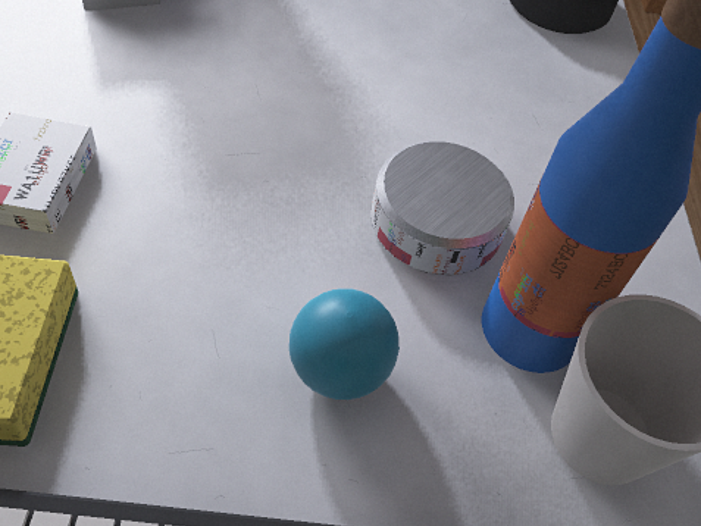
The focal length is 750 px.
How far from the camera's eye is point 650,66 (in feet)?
0.90

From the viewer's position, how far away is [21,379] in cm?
35.9

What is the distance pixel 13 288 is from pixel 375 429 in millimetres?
198

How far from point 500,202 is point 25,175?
27.8cm

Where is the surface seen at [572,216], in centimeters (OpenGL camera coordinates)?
(9.6, 2.0, -32.2)

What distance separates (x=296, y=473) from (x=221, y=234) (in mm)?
155

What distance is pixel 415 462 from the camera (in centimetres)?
38.4

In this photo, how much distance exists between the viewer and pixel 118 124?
0.50 metres

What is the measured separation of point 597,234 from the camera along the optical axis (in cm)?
32.0

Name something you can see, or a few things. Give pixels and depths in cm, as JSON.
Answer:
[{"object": "can", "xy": [441, 207], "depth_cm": 43.8}, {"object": "bottle", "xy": [619, 174], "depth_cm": 29.9}]

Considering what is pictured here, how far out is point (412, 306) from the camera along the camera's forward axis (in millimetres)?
438

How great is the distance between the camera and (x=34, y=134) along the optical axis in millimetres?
459

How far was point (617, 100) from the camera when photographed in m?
0.29

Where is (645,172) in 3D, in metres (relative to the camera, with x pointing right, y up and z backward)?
(0.118, 0.036, -0.295)
